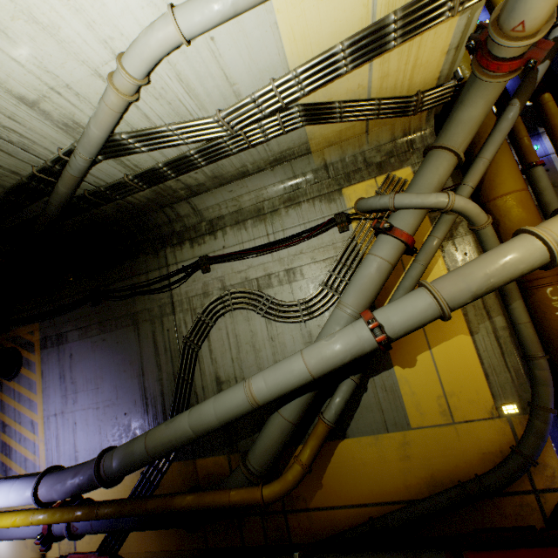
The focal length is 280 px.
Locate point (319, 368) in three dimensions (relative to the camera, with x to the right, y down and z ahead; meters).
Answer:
(0.58, 1.29, 4.01)

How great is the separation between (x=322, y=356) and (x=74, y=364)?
618 centimetres

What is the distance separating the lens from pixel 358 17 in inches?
124

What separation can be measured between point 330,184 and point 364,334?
319 cm

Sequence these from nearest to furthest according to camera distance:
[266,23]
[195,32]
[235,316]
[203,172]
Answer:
[195,32], [266,23], [203,172], [235,316]

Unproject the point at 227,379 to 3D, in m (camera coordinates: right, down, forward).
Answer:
(-1.04, 2.03, 5.61)

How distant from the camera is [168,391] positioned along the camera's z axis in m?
5.91

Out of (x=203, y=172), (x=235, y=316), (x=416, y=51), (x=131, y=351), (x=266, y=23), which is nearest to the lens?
(x=266, y=23)

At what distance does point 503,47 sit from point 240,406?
19.1 feet

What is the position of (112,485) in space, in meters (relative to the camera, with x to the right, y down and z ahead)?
(-2.83, 3.52, 4.76)

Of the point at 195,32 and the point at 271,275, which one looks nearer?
the point at 195,32

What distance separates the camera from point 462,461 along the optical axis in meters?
4.41

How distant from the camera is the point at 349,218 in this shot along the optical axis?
5.34 metres

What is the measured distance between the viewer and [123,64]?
2879mm

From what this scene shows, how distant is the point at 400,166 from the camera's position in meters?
5.30

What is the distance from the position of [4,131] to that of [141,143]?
1.57m

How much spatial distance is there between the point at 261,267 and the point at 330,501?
4382 mm

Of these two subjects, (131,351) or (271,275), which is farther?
(131,351)

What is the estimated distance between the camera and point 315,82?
3.66 meters

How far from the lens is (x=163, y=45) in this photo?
2.73 m

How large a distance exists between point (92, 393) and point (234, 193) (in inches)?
220

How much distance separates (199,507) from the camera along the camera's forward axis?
431 centimetres
